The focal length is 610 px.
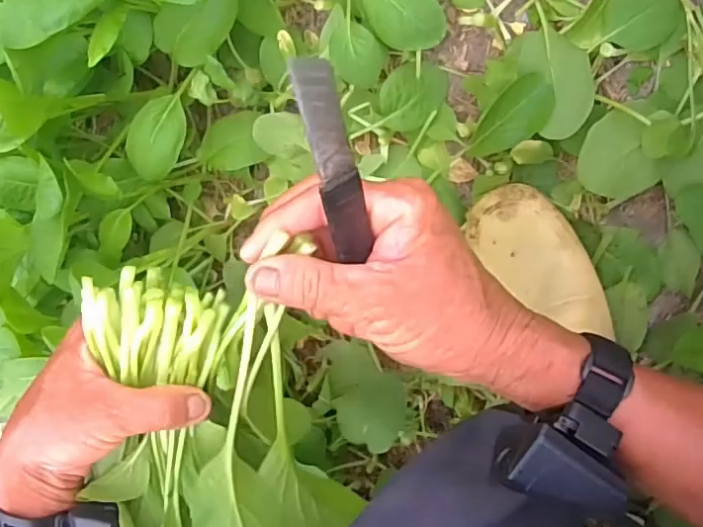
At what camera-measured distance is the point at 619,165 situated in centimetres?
39.0

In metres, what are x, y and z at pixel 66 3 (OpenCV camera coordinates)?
(-0.191, -0.169, 0.344)

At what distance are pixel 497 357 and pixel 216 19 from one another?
0.339 metres

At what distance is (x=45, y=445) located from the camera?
11.68 inches

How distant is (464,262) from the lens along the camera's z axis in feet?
0.917

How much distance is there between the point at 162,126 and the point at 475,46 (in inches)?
10.12

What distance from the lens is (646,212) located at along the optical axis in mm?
430

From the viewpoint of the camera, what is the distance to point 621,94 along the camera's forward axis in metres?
0.404

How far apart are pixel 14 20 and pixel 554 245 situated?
43.0cm

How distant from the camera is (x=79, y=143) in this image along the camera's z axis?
60.1 centimetres

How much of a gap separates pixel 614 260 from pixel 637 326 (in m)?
0.057

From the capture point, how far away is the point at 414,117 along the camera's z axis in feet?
1.542

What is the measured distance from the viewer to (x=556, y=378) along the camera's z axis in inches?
10.99

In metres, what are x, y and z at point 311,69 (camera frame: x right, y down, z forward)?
(-0.015, -0.073, 0.219)

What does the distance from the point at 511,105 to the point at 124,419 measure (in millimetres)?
331

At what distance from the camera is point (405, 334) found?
0.277 meters

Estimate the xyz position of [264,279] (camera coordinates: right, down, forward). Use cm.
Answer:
(-4.1, 0.8, 28.5)
